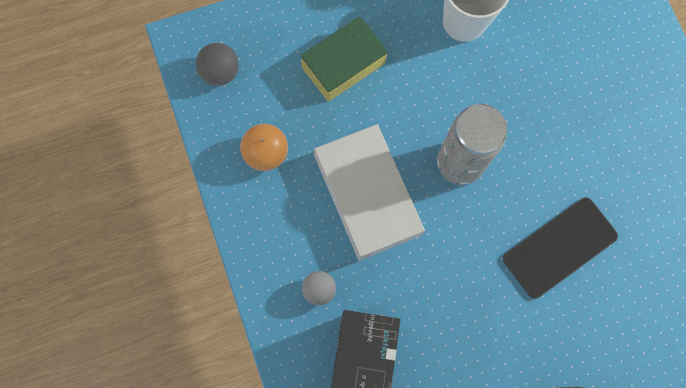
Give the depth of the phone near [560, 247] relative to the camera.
Approx. 1.067 m.
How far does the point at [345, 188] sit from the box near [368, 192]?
Approx. 0.030 m.
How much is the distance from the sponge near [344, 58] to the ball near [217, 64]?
Approx. 0.166 m.
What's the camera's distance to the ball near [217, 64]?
Approx. 1.063 m.
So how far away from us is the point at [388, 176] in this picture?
Approx. 1.054 m.
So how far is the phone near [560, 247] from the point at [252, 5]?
Approx. 0.532 m.
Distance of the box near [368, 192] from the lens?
Approx. 1.048 m.
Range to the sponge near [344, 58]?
Approx. 1.086 m.
